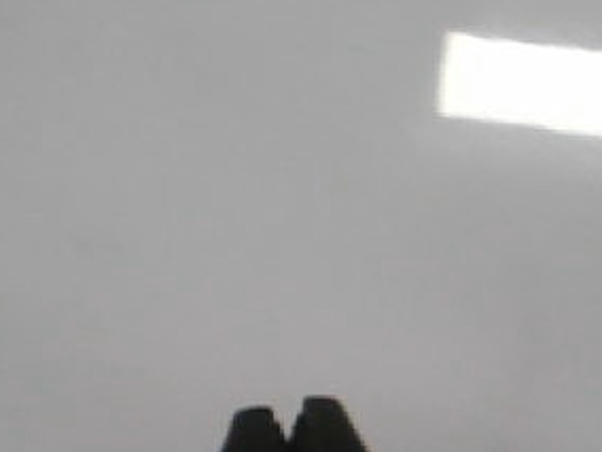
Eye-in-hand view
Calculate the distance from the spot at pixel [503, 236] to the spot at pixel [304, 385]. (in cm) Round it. Looks like 6 cm.
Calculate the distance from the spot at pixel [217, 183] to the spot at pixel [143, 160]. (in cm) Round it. Looks like 2 cm.
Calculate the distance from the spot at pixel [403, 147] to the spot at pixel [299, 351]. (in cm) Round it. Looks like 5 cm.
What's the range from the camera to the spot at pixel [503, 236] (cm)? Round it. Depth: 23 cm.
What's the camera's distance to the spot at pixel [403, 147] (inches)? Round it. The depth is 10 in.
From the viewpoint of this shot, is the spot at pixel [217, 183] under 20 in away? Yes.
